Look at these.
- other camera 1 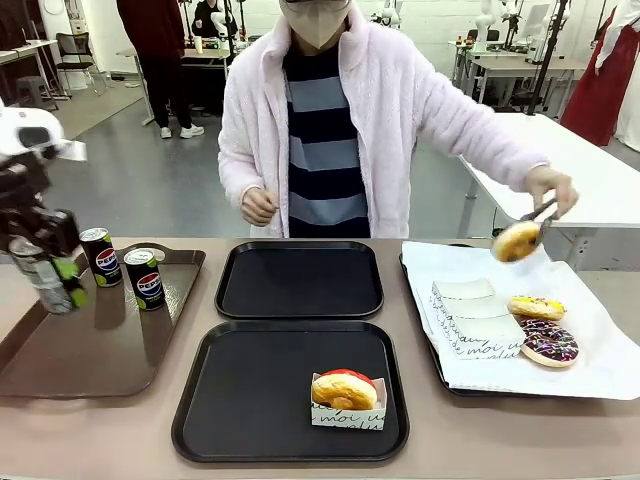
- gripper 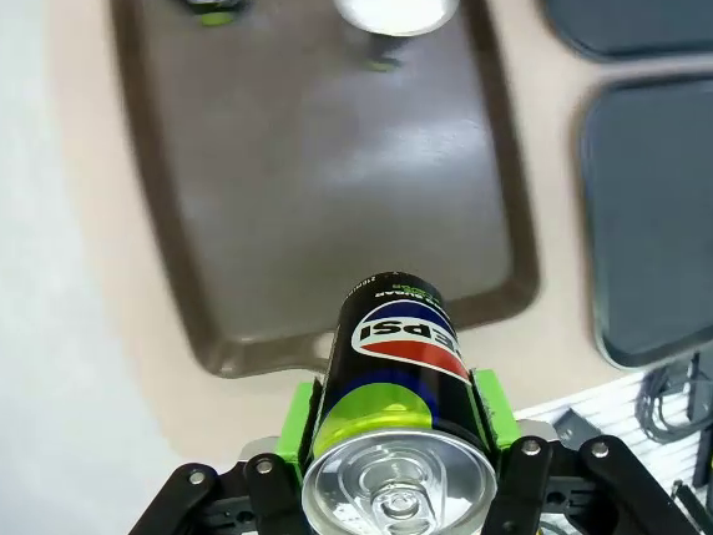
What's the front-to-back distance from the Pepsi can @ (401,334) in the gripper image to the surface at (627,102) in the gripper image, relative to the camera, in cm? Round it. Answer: My estimate is 17 cm.
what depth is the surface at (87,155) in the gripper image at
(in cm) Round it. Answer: Roughly 34 cm from the viewpoint.
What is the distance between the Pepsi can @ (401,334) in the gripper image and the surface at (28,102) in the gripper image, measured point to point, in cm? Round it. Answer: Somewhere around 42 cm.
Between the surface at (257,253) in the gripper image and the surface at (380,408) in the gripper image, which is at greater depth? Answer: the surface at (257,253) in the gripper image
